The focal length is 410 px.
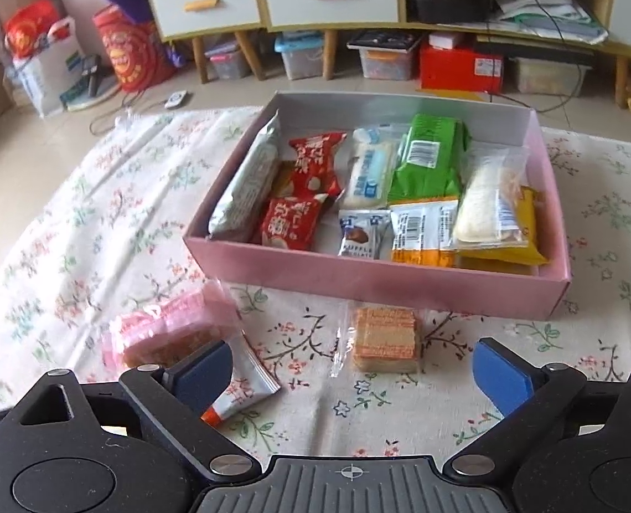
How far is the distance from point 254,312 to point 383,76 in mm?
1017

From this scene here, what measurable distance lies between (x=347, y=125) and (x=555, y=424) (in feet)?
1.19

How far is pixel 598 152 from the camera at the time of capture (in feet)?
1.10

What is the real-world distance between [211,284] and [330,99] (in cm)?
21.1

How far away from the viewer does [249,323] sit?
27.7cm

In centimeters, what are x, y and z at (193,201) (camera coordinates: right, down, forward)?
(-11.3, -4.9, 36.8)

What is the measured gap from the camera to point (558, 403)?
0.226ft

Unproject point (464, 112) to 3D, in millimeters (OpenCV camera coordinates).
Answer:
(134, -132, 345)

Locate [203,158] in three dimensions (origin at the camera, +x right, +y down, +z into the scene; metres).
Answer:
(-0.116, -0.099, 0.407)

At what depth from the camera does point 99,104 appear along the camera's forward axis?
1399mm

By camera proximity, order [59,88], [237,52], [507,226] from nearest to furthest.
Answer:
[507,226] < [237,52] < [59,88]

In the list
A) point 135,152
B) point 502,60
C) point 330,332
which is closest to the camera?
point 330,332

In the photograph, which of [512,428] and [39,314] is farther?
[39,314]

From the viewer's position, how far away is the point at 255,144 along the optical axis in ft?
1.08

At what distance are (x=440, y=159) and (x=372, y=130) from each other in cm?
9.6

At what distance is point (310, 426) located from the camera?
0.22m

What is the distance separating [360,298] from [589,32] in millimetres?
968

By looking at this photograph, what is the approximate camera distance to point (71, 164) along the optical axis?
1.18m

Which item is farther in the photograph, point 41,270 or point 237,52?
point 237,52

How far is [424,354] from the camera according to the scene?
0.24 m

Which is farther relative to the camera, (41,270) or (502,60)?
(502,60)

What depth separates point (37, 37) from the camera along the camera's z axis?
1217 mm

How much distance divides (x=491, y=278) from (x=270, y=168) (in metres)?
0.19
